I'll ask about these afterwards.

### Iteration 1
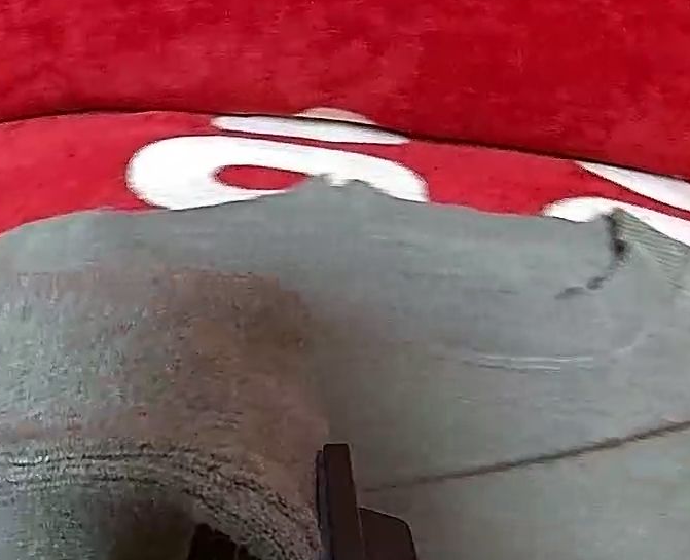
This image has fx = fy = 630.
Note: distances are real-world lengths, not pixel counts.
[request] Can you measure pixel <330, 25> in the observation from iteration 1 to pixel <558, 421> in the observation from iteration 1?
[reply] Roughly 0.183 metres.

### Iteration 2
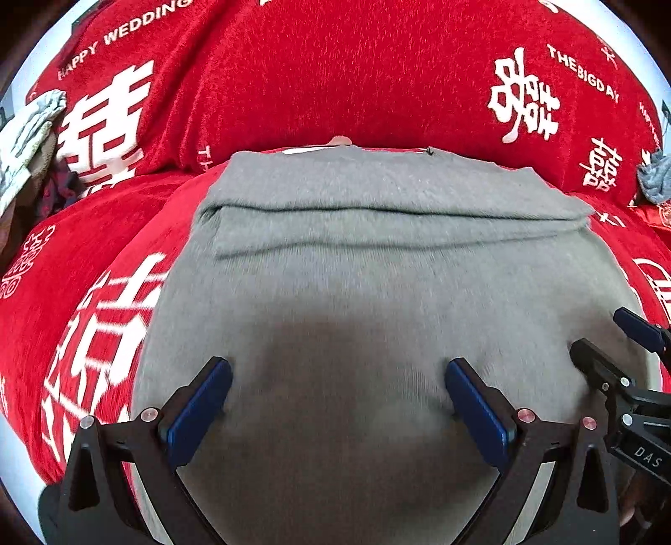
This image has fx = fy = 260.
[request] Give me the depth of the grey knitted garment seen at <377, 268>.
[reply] Roughly 0.149 metres.
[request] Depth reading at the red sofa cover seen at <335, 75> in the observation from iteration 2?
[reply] Roughly 0.292 metres.
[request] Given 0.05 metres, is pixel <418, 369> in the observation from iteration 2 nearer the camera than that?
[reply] No.
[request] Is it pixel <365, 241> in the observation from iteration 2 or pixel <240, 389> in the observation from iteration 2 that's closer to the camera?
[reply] Pixel <240, 389> in the observation from iteration 2.
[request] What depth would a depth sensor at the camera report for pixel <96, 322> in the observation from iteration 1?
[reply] Roughly 0.128 metres.
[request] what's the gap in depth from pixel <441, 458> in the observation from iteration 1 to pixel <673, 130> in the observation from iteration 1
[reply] Roughly 0.081 metres.
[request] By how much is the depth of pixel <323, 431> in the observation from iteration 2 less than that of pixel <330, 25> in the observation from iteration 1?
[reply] 0.165 metres.
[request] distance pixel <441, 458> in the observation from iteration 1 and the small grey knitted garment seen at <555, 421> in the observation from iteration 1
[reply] Roughly 0.043 metres.
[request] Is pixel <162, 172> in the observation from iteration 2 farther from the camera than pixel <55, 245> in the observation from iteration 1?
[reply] Yes.
